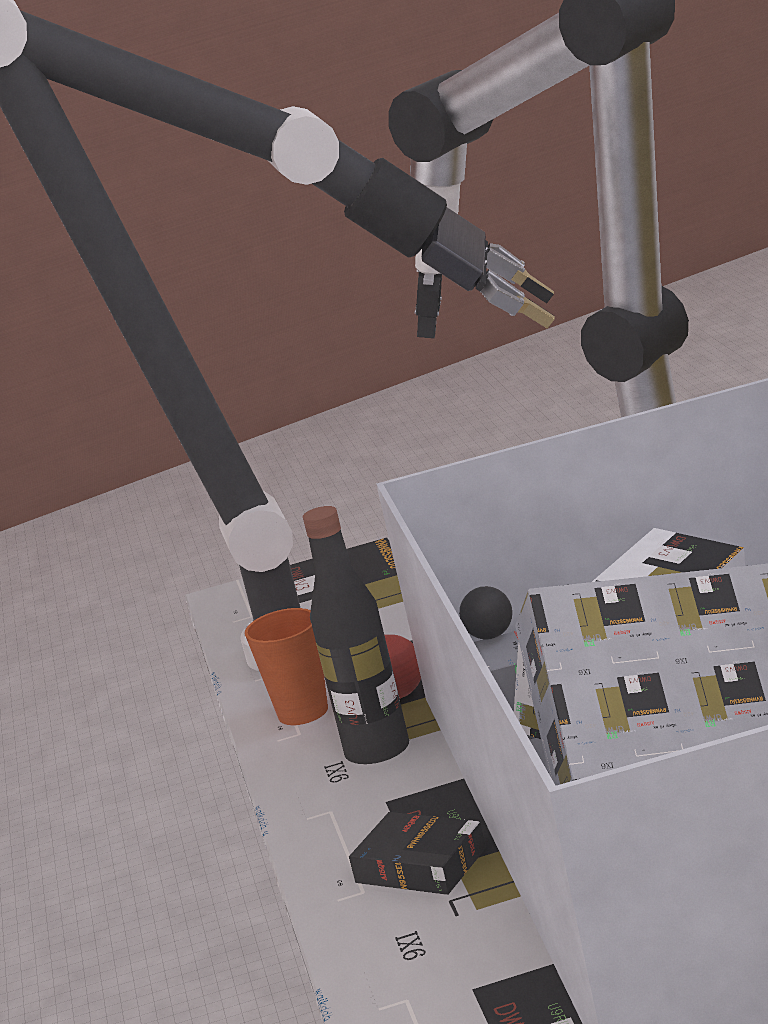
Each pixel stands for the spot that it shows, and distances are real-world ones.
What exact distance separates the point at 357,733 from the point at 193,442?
336 millimetres

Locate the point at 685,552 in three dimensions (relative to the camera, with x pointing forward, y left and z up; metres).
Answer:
(1.773, -0.266, -0.036)

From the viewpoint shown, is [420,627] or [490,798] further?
[420,627]

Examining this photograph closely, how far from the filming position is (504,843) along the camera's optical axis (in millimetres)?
1551

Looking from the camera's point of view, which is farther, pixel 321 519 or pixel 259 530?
pixel 259 530

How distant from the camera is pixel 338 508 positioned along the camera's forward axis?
4569mm

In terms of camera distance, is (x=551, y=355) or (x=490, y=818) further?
(x=551, y=355)

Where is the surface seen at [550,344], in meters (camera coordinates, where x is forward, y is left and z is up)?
(5.347, -0.442, 0.445)

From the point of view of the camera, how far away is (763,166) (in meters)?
5.672

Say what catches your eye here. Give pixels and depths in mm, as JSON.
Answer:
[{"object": "ball", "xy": [486, 612], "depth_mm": 1755}, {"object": "cup", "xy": [289, 664], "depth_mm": 1847}]

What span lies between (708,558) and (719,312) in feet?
11.902

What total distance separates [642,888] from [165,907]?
6.481 feet

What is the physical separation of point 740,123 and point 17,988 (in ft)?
11.494

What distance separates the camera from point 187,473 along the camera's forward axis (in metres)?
5.013

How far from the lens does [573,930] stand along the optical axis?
51.00 inches

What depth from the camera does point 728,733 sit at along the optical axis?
4.668ft

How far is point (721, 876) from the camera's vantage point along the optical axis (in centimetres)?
127.8

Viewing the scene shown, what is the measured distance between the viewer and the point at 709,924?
1.288m
